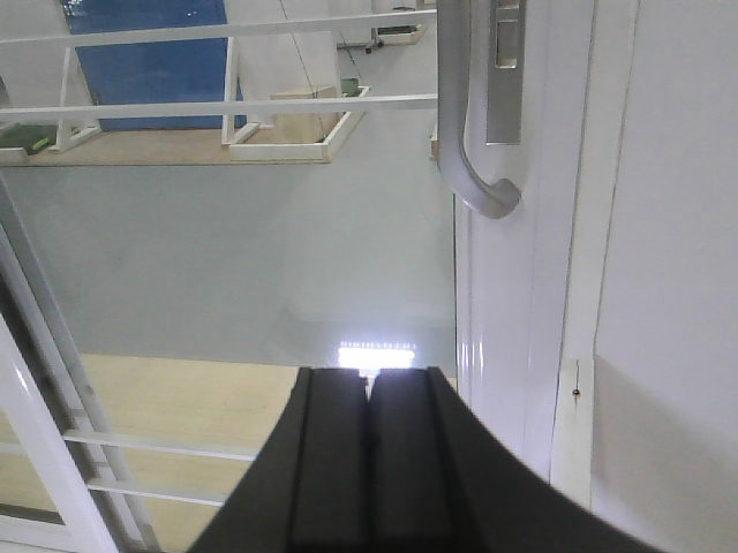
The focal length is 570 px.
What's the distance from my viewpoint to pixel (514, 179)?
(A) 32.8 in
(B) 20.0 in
(B)
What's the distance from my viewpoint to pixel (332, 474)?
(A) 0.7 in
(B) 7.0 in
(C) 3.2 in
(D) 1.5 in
(C)
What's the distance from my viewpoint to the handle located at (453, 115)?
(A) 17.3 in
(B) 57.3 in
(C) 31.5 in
(A)
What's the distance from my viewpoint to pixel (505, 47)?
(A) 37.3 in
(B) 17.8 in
(B)
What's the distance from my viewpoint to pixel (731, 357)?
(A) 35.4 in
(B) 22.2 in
(B)
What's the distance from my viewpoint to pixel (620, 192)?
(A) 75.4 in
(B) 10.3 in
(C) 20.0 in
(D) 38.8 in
(C)
